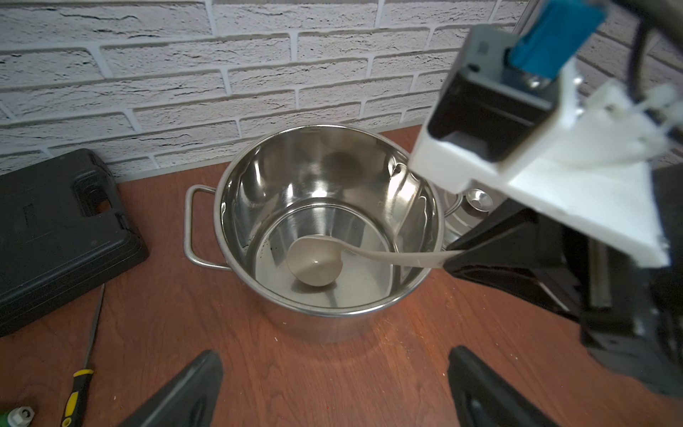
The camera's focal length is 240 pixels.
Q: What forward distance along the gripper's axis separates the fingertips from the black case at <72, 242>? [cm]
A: 21.8 cm
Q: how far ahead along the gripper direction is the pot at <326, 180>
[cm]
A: 33.9 cm
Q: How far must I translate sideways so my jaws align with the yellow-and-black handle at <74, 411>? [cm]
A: left: 30.2 cm
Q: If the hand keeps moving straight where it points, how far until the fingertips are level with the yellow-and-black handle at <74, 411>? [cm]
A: 9.0 cm
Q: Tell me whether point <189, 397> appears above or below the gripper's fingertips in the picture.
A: below
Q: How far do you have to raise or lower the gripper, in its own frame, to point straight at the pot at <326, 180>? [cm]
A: down: 4.4 cm
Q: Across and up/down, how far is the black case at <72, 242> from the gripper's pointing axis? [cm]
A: left: 36.3 cm, down: 8.6 cm
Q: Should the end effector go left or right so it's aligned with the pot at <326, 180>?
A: left
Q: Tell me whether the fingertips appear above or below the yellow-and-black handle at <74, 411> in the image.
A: above
